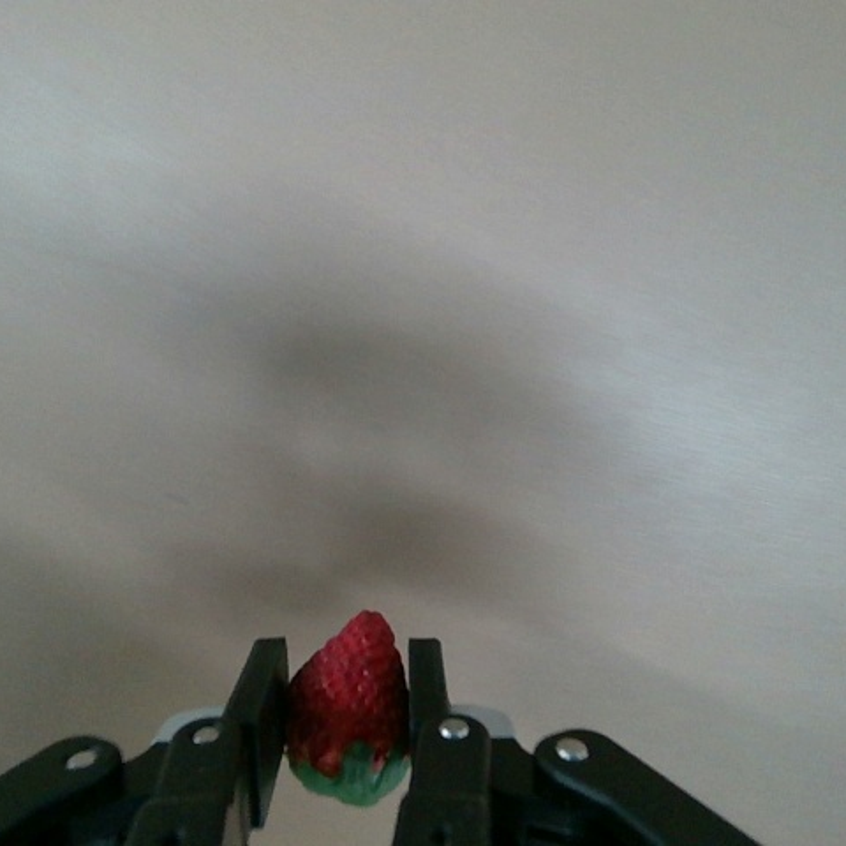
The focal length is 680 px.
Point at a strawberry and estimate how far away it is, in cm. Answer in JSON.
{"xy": [346, 727], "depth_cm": 13.3}
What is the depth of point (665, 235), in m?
0.203
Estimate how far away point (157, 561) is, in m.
0.237
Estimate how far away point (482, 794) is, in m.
0.094
